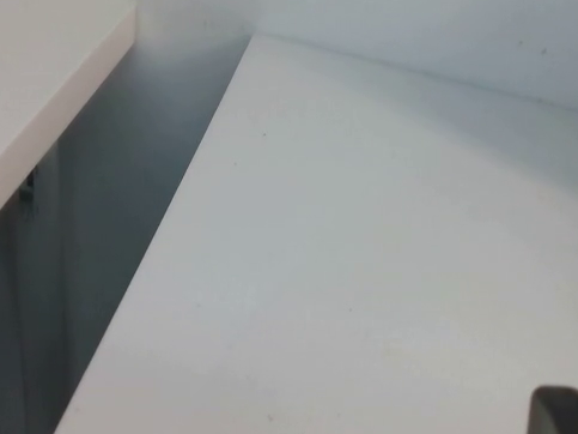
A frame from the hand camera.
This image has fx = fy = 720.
(1) Which is farther out, pixel (19, 420) or pixel (195, 28)? Answer in a sentence.
Solution: That would be pixel (19, 420).
(2) Relative to the camera, is pixel (507, 0) farther off than pixel (277, 321)?
Solution: yes
(3) What depth would a depth sensor at the camera report for pixel (285, 410)? Answer in a sentence.
Solution: Pixel (285, 410) sits about 28.9 centimeters away.
(4) What's the depth to pixel (347, 205)? Tell me briefly.
Solution: Close to 41.6 centimeters.
(5) How far from pixel (255, 385) is pixel (277, 321)? Tell me briefly.
Solution: Around 3.9 centimeters.
(6) What distance is pixel (255, 385) from the camera at? Tell me briefly.
Solution: About 29.6 centimeters.
